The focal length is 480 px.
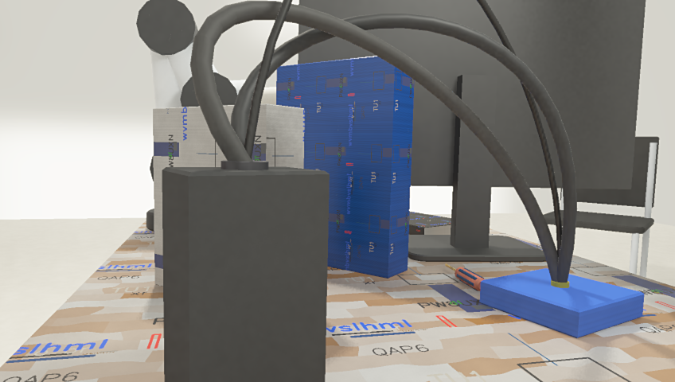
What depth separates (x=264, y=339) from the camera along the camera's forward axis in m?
0.29

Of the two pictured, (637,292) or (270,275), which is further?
(637,292)

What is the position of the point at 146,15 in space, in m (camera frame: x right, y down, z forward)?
(-0.337, -0.311, 0.857)

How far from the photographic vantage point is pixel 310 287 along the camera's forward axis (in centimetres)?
30.5

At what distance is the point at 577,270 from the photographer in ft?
2.22

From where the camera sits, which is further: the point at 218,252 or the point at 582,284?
the point at 582,284

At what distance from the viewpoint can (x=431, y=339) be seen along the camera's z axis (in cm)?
42.1

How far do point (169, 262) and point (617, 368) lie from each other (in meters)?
0.34

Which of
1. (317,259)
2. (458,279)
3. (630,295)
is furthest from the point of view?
(458,279)

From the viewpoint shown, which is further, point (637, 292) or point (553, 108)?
point (637, 292)

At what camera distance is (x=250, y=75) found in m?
0.36

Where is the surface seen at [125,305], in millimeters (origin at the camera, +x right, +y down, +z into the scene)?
(-215, 116, 490)

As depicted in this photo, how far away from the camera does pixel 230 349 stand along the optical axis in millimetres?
280

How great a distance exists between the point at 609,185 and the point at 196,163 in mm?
671

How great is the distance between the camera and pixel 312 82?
66.4 centimetres

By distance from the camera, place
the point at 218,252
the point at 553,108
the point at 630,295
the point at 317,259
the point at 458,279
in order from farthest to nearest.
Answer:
the point at 458,279 → the point at 630,295 → the point at 553,108 → the point at 317,259 → the point at 218,252

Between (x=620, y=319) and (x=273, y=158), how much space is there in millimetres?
368

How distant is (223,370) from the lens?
0.913ft

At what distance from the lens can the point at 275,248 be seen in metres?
0.29

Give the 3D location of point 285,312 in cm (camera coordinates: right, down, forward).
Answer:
(-3.2, 7.4, 29.7)

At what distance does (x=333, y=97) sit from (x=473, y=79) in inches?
9.50

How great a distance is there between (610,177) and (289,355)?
711 millimetres

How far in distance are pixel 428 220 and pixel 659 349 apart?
579mm
